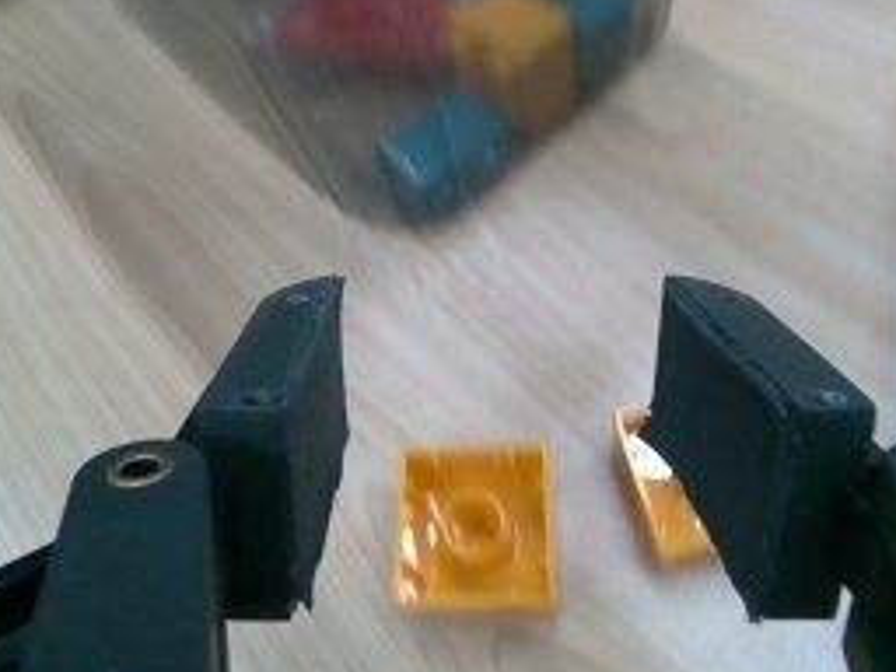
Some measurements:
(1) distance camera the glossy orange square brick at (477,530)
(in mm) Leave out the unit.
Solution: 163
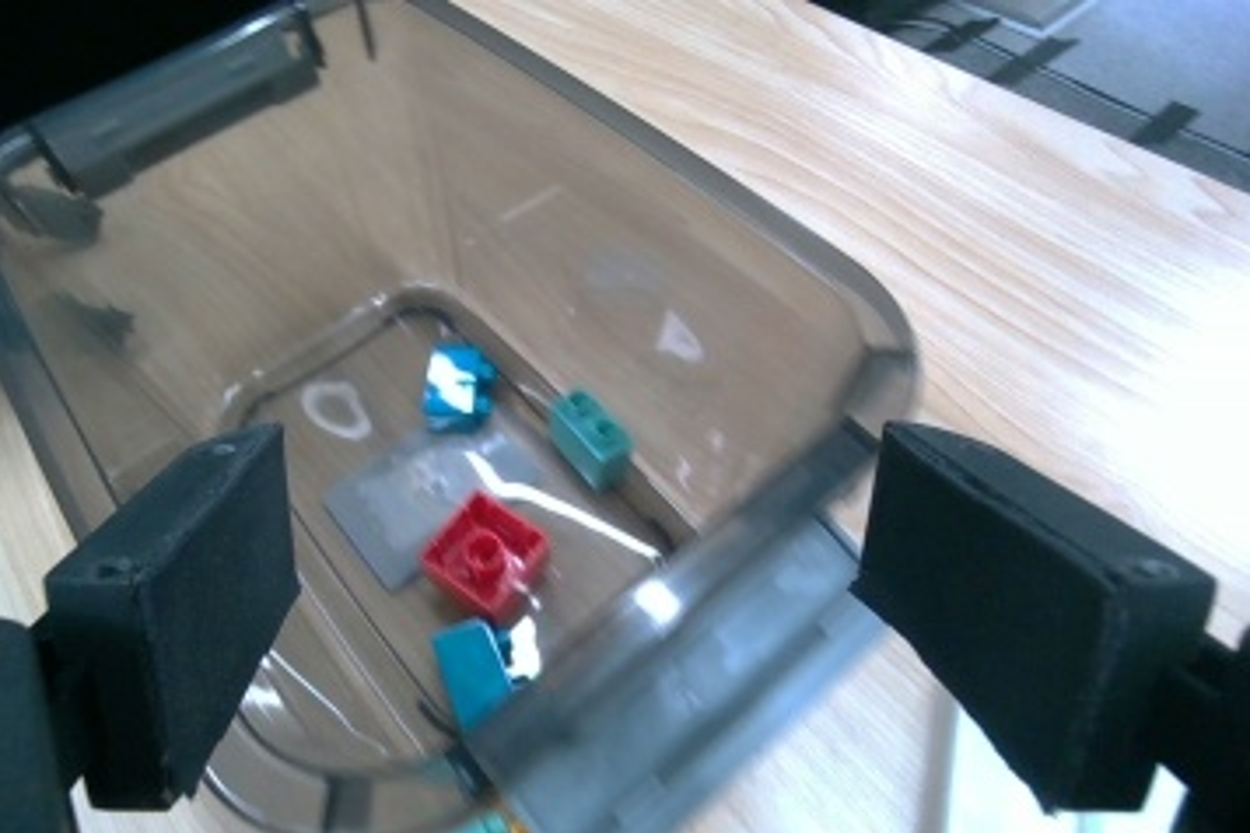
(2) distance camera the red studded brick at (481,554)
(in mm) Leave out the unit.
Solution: 263
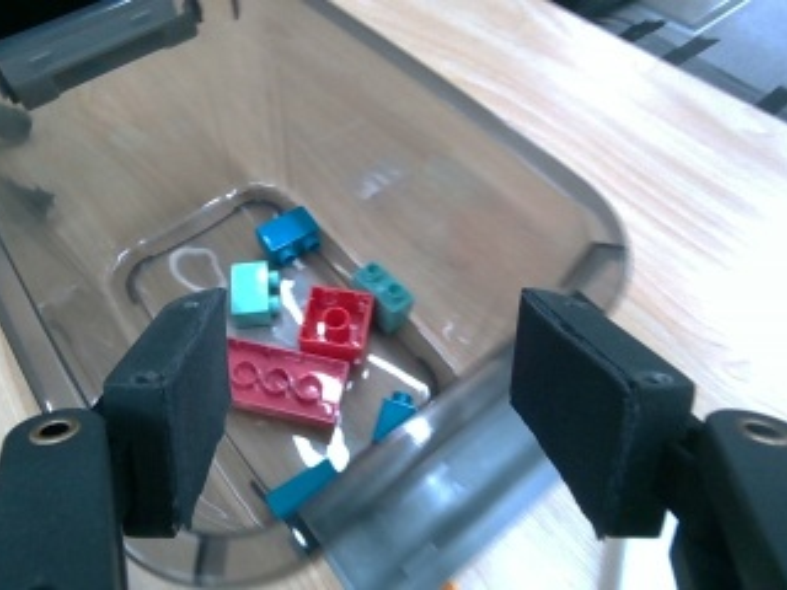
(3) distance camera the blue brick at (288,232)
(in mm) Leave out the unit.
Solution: 297
